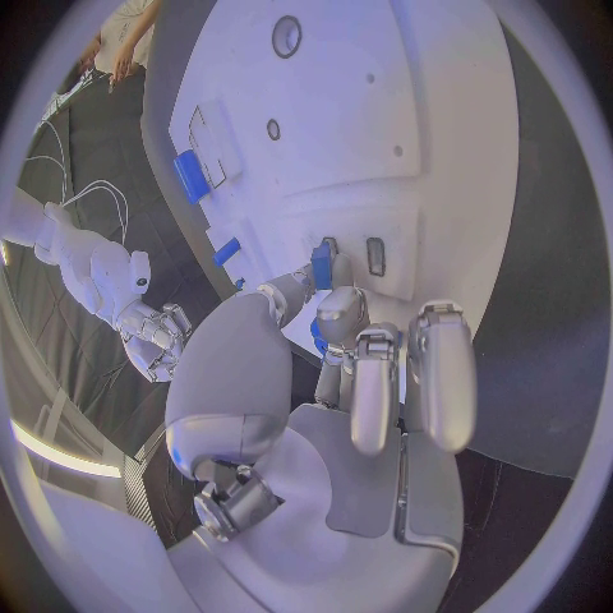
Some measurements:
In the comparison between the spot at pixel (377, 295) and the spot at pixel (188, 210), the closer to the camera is the spot at pixel (377, 295).
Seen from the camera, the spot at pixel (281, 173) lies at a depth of 4 in.
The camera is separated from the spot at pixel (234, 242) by 8 in.
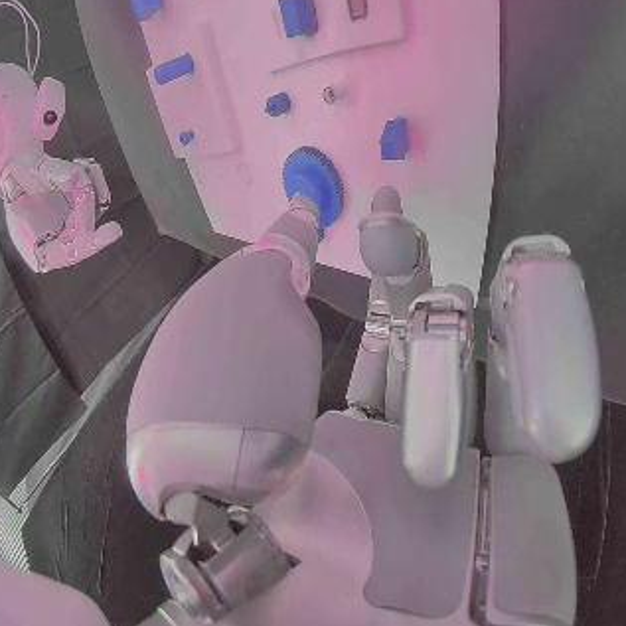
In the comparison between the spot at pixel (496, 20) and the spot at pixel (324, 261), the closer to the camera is the spot at pixel (496, 20).
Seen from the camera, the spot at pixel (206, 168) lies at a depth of 13 in.
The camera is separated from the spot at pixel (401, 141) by 6 in.
